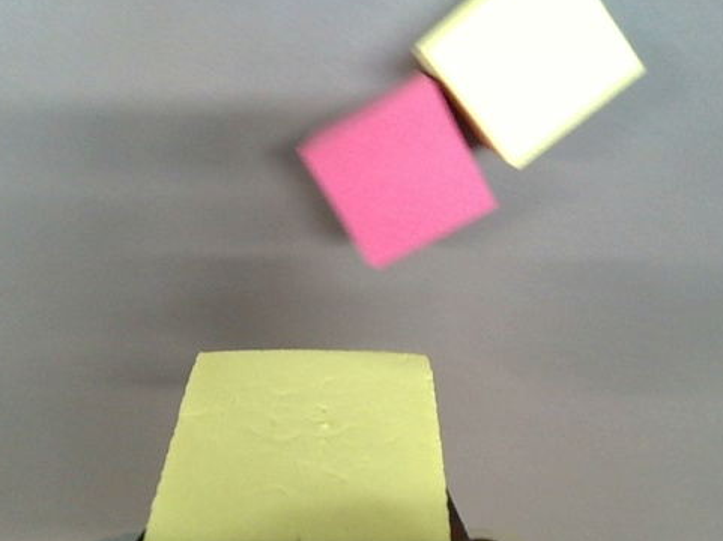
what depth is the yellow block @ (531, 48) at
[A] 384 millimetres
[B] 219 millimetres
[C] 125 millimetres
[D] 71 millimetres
B
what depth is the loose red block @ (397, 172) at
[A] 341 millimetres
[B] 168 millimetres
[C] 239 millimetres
C
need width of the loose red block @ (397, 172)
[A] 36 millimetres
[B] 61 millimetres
B
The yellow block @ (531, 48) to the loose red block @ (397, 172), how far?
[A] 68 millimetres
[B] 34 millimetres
A
